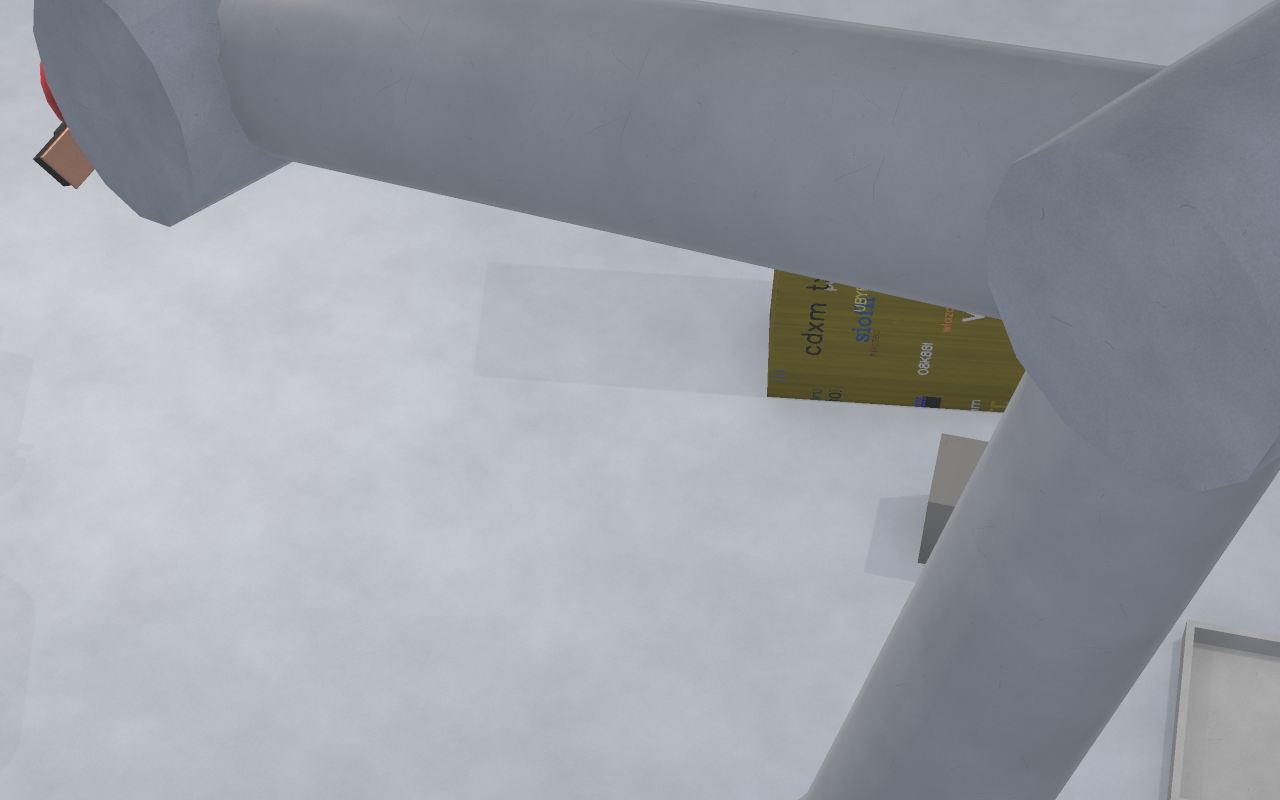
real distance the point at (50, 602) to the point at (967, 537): 2.1 ft.
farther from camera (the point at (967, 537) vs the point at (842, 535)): The point at (842, 535).
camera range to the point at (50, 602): 4.7 ft.
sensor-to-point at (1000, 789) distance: 3.3 ft.
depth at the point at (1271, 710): 4.7 ft.
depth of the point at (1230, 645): 4.8 ft.
